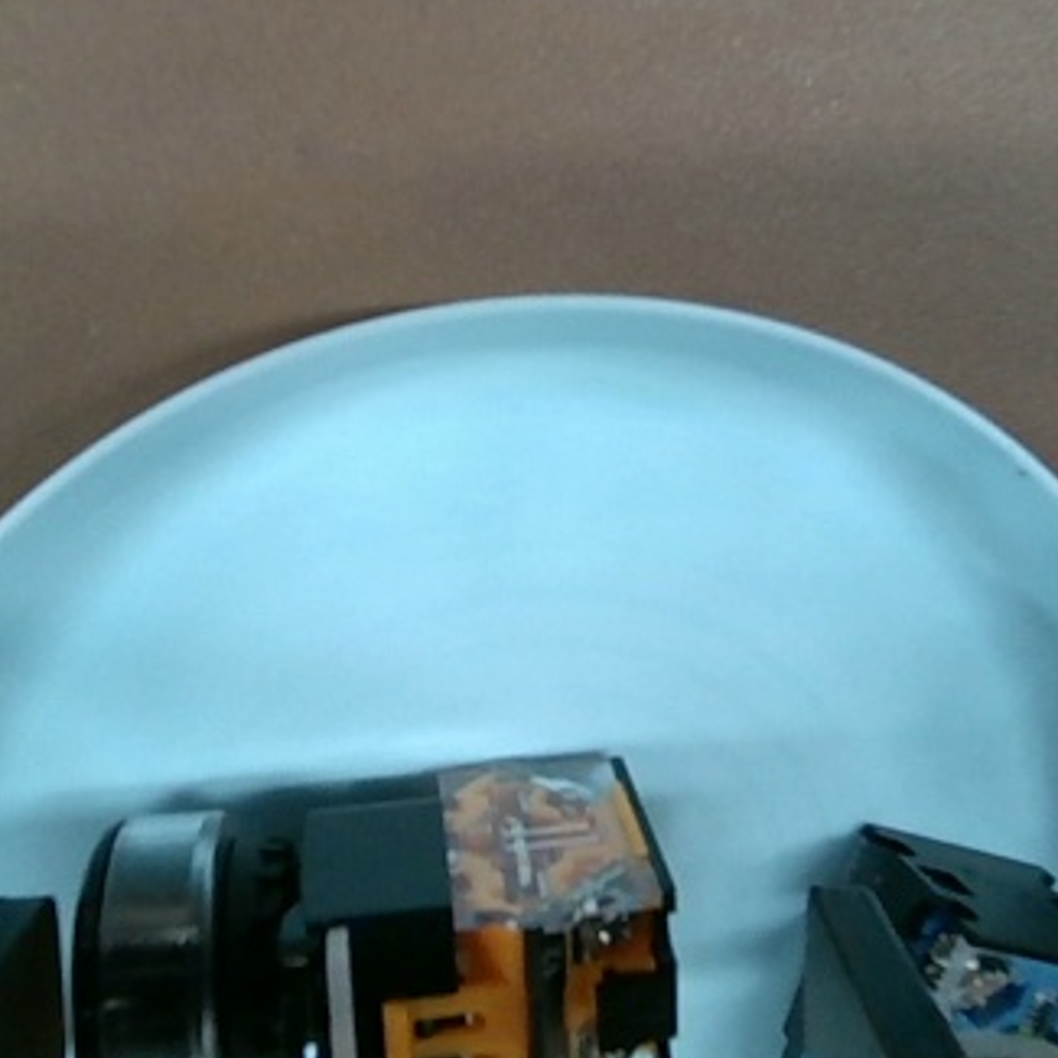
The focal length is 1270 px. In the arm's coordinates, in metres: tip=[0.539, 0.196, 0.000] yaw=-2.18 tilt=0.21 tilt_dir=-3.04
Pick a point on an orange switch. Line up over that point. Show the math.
Orange switch: pixel (395, 948)
Where the gripper would land: (442, 917)
Gap right in the image: about -0.007 m
Gap up in the image: about 0.011 m, ignoring height (the point only appears below the landing spot because of the viewpoint)
Image right, in the arm's axes = (cos(yaw), sin(yaw)) = (cos(-2.18), sin(-2.18)) = (-0.572, -0.820)
Image up, in the arm's axes = (-sin(yaw), cos(yaw)) = (0.820, -0.572)
Move = gap right * image right + gap up * image up = -0.007 * (-0.572, -0.820) + 0.011 * (0.820, -0.572) = (0.013, -0.001) m
New position = tip + move = (0.539, 0.196) + (0.013, -0.001) = (0.552, 0.195) m
Distance to move = sqrt(0.013^2 + (-0.001)^2) = 0.013 m
Lined up already (within 0.02 m)? 0.013 < 0.02, so yes
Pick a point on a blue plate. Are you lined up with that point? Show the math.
Blue plate: pixel (512, 529)
Where the gripper would land: (442, 917)
Gap right in the image: about 0.011 m
Gap up in the image: about 0.048 m
Image right, in the arm's axes = (cos(yaw), sin(yaw)) = (cos(-2.18), sin(-2.18)) = (-0.572, -0.820)
Image up, in the arm's axes = (-sin(yaw), cos(yaw)) = (0.820, -0.572)
Move = gap right * image right + gap up * image up = 0.011 * (-0.572, -0.820) + 0.048 * (0.820, -0.572) = (0.033, -0.036) m
New position = tip + move = (0.539, 0.196) + (0.033, -0.036) = (0.572, 0.160) m
Distance to move = sqrt(0.033^2 + (-0.036)^2) = 0.049 m
Lined up (within 0.02 m)? 0.049 >= 0.02, so no
